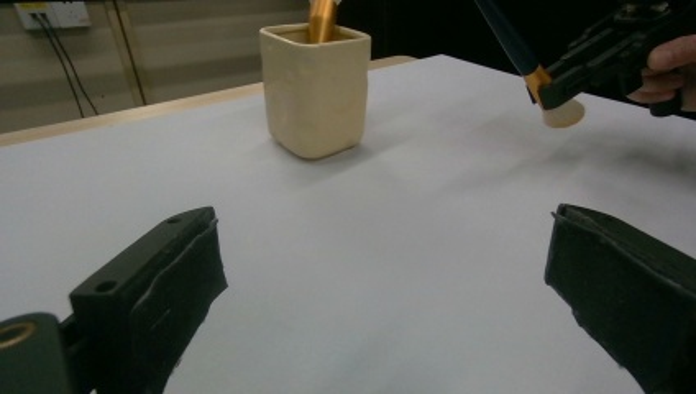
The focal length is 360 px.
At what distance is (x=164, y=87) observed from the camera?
1399 mm

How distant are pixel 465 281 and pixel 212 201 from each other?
20.1cm

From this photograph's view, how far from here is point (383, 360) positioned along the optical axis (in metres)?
0.18

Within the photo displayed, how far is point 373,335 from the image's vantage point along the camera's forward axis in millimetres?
196

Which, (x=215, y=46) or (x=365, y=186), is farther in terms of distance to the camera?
(x=215, y=46)

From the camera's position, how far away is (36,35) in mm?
1070

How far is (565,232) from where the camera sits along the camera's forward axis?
0.280ft

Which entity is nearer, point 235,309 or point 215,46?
point 235,309

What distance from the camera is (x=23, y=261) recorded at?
0.23 meters

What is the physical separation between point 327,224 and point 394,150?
0.457 ft

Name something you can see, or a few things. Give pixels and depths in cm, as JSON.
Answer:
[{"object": "cup", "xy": [317, 87], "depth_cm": 30.0}, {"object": "held brush", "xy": [526, 56], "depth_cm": 30.2}]

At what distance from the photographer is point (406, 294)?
22.0 centimetres

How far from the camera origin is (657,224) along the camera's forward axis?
0.29 metres

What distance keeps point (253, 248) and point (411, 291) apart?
11.0 centimetres

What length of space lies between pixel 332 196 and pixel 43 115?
1.34 metres

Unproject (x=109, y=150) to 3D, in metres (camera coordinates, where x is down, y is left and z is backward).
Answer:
(-0.046, 0.235, -0.348)

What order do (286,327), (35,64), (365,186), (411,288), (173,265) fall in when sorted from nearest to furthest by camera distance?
(173,265), (286,327), (411,288), (365,186), (35,64)

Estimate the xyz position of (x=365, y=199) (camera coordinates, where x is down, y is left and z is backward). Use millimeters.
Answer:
(2, -14, -300)
